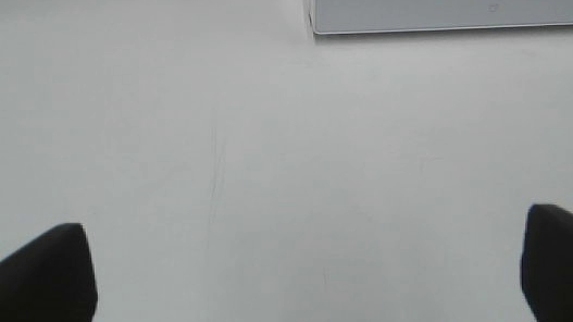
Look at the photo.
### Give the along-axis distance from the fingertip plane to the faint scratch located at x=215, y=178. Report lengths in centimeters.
Around 30.5 centimeters.

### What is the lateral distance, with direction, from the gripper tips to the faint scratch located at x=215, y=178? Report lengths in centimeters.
7.6 centimeters left.

